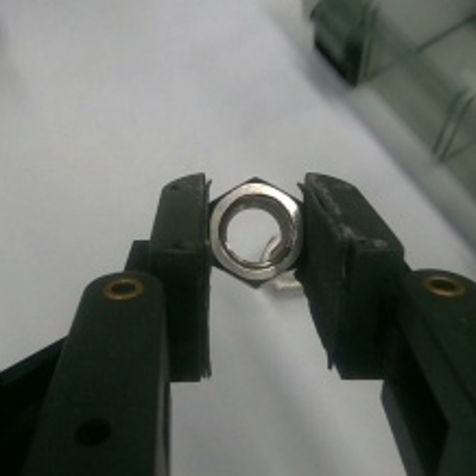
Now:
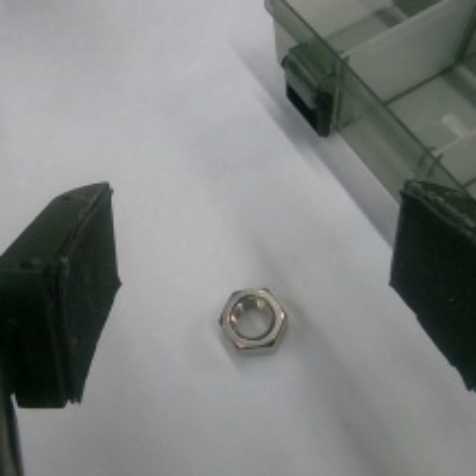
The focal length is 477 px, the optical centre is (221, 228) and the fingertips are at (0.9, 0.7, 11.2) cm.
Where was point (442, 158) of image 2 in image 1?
[471, 103]
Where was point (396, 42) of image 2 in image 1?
out of view
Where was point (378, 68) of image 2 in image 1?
[409, 15]
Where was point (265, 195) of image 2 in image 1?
[295, 146]
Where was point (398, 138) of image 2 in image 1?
[427, 85]
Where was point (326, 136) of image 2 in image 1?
[355, 85]
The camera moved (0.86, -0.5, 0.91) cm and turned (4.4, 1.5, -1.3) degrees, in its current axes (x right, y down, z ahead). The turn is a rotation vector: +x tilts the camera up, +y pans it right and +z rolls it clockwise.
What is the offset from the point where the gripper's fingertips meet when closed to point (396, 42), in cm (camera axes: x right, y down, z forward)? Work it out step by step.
Same point in image 1: out of view, so can't triangulate
Depth ≈ 17.1 cm
Right of the camera = (x - centre x) × depth / focal length = (396 - 221) × 17.1 / 477 = 6.3 cm
Down from the camera = (y - centre y) × depth / focal length = (42 - 228) × 17.1 / 477 = -6.7 cm
From the fingertips = (right, down, depth) - fingertips = (6.3, -6.7, 17.1) - (0.9, 0.7, 11.2) = (5.4, -7.4, 5.9) cm
Is that point where the fingertips would close? no
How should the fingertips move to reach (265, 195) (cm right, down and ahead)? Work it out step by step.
Same point in image 1: (295, 146)
Lens distortion: small
Corrected for the turn = (295, 146) rotated by (-4.4, -1.5, 1.3) degrees = (283, 185)
Parallax in x = 283 - 265 = 18 px
Pixels from centre = 283 - 221 = 62 px
Depth = (focal length × move right - pixels from centre × move ahead) / parallax = (477 × 0.86 - 62 × 0.91) / 18 = (410.22 - 56.42) / 18 = 353.8 / 18 = 19.7 cm
Right of the camera = (x - centre x) × depth / focal length = (265 - 221) × 19.7 / 477 = 1.8 cm
Down from the camera = (y - centre y) × depth / focal length = (195 - 228) × 19.7 / 477 = -1.4 cm
From the fingertips = (right, down, depth) - fingertips = (1.8, -1.4, 19.7) - (0.9, 0.7, 11.2) = (0.9, -2.1, 8.5) cm
Is that point where the fingertips would close? no
